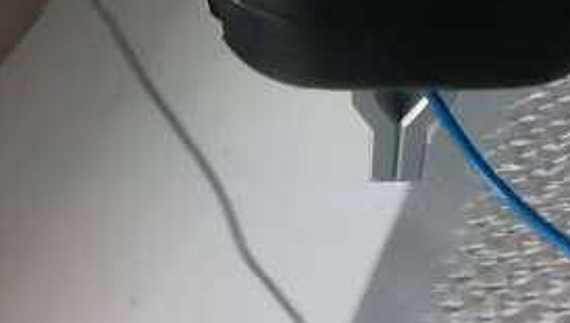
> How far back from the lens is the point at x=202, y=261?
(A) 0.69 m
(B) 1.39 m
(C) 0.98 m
(B)
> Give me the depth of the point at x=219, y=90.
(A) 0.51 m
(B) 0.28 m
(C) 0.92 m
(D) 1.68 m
(D)
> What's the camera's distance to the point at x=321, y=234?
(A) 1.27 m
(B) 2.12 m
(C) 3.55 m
(A)
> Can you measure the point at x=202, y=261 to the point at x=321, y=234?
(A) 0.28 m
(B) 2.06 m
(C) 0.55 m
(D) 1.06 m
(A)
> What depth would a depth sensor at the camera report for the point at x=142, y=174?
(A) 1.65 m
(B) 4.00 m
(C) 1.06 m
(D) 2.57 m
(A)
